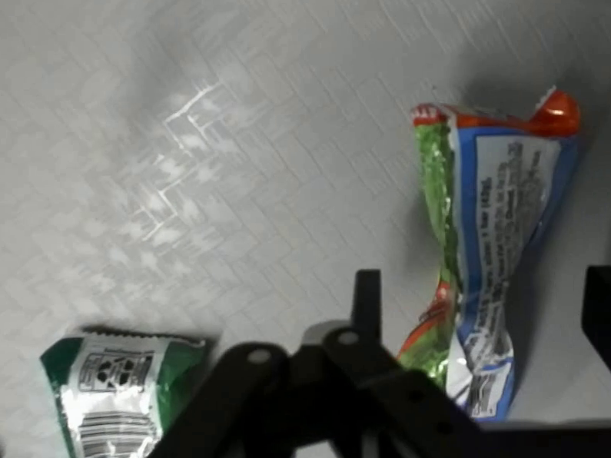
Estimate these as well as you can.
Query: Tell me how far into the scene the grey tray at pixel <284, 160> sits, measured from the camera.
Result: Around 18.3 centimetres
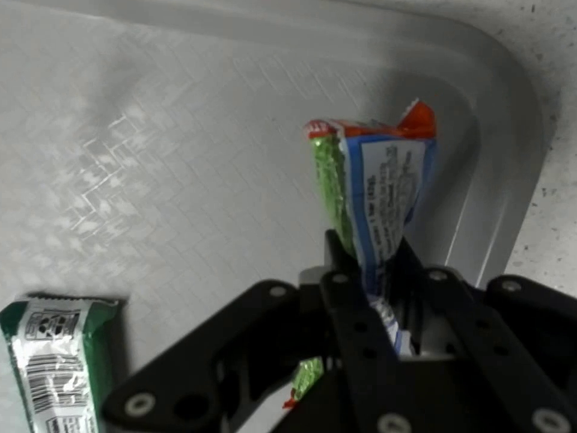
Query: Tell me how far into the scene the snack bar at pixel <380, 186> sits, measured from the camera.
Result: Around 13.7 centimetres
